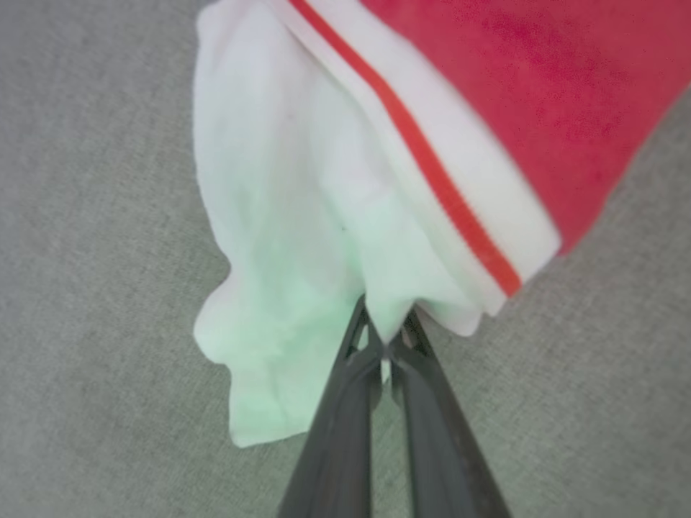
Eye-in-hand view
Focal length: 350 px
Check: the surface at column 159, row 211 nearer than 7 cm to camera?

No.

